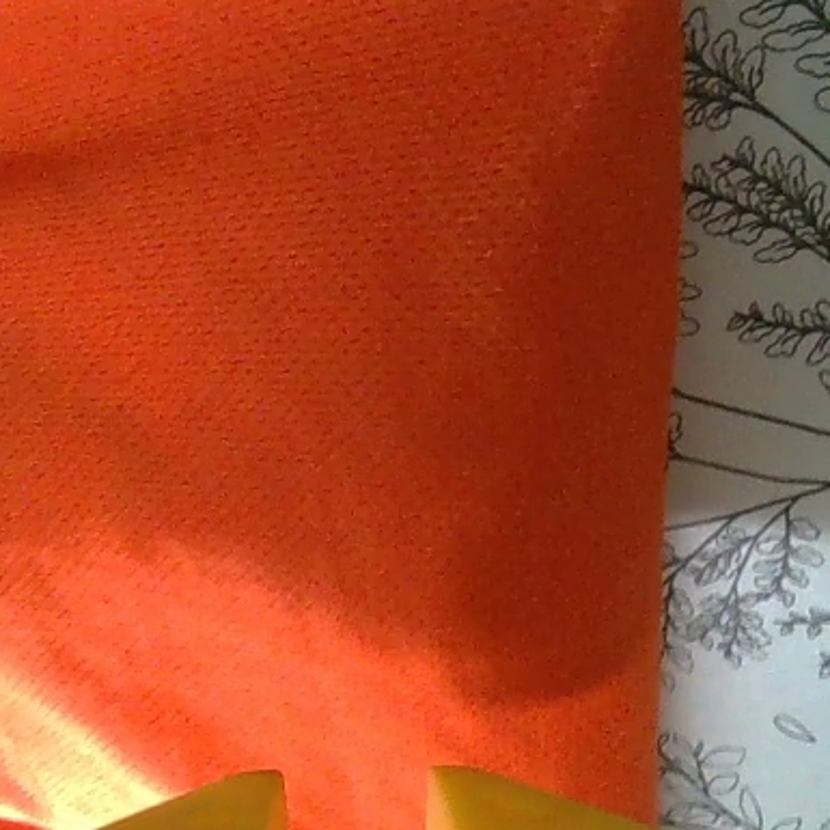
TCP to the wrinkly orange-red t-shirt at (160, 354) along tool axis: 1.3 inches
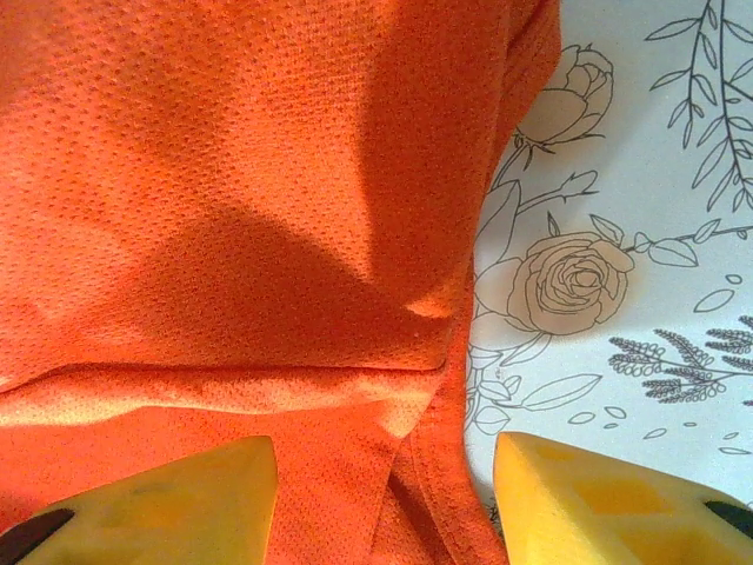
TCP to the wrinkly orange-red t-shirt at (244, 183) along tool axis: 0.4 inches
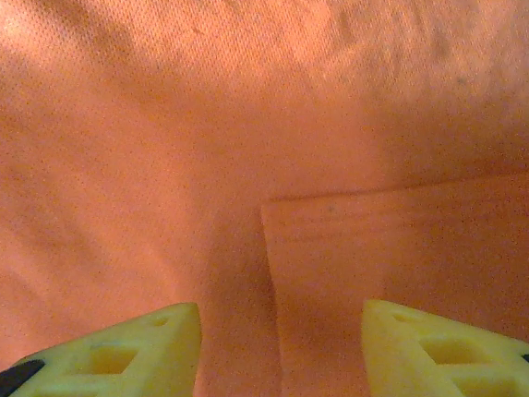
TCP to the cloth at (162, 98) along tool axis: 2.4 inches
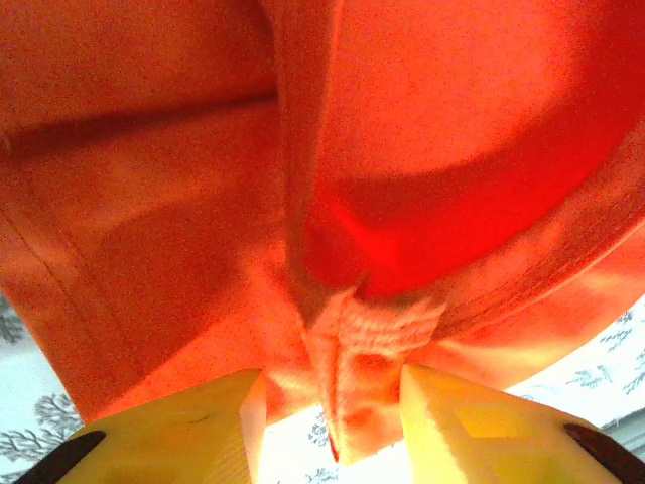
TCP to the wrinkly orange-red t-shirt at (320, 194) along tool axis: 1.0 inches
